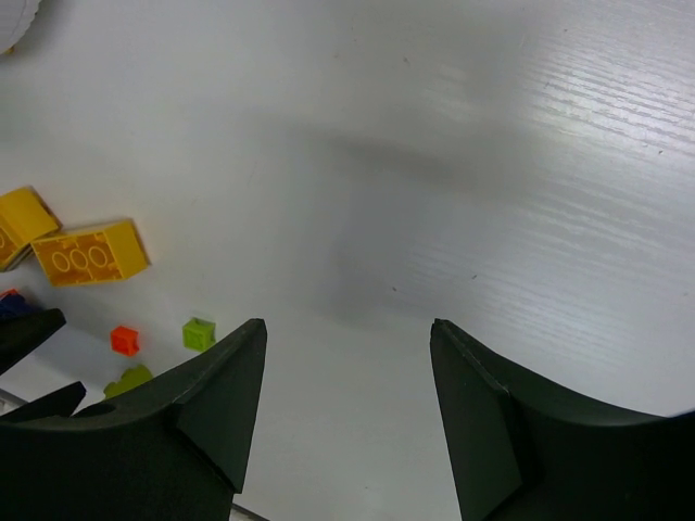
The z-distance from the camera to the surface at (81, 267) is 10in.
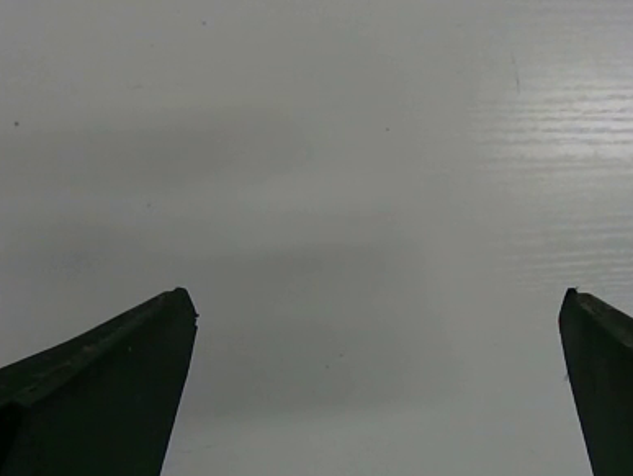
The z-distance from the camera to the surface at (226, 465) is 12in.
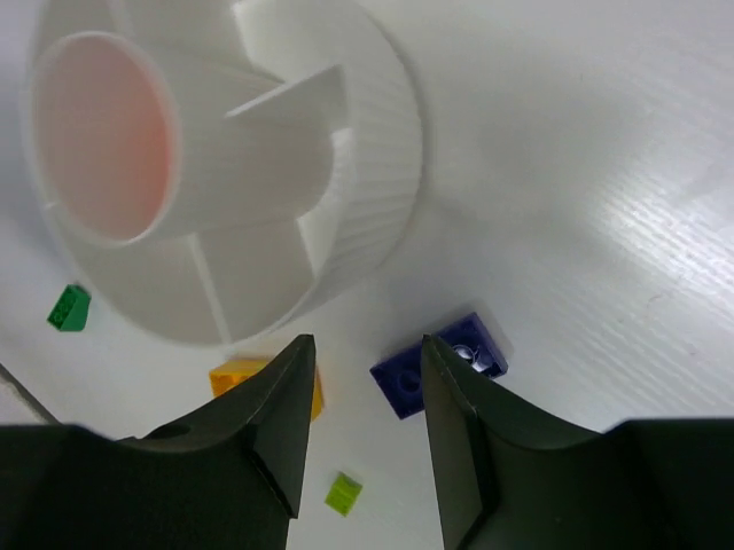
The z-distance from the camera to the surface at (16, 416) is 15in.
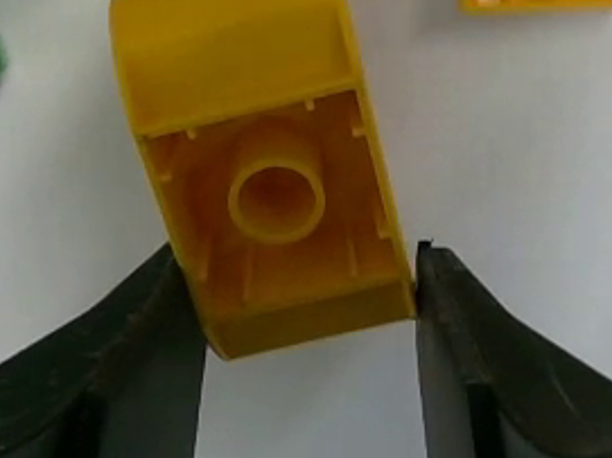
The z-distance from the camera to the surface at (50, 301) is 7in.
